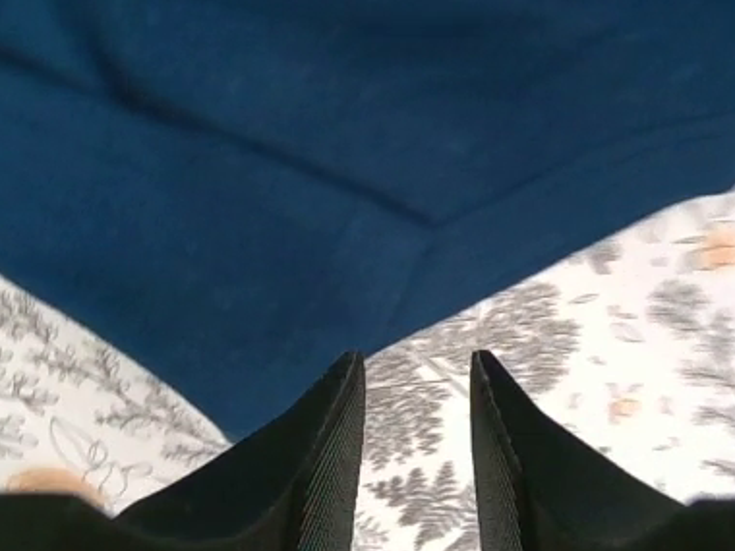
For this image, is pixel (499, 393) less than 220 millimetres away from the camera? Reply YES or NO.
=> YES
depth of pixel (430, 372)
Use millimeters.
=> 261 millimetres
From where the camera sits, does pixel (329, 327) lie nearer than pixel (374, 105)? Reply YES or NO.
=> NO
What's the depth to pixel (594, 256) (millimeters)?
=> 236 millimetres
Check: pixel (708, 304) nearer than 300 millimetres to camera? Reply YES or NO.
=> YES
